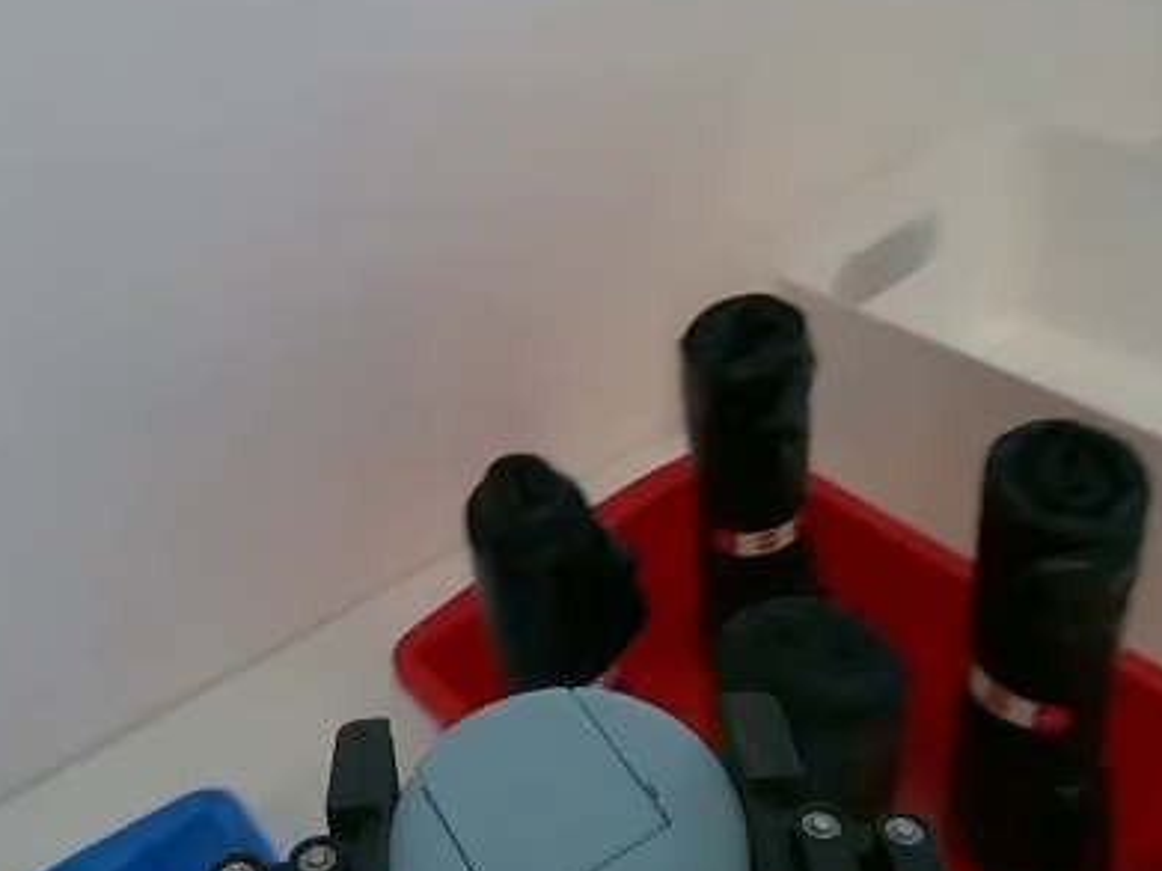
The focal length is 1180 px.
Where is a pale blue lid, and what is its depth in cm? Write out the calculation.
Location: (557, 845)
Opposite edges: (392, 861), (744, 835)
Size in the image = sqrt((744 - 392)^2 + (861 - 835)^2) = 353 px
True size ≈ 5.0 cm
Depth = focal length * true size / size in the image = 1180 * 5.0 / 353 = 16.7 cm
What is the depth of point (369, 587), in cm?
53.6
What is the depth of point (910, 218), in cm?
57.7
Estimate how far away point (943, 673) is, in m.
0.425
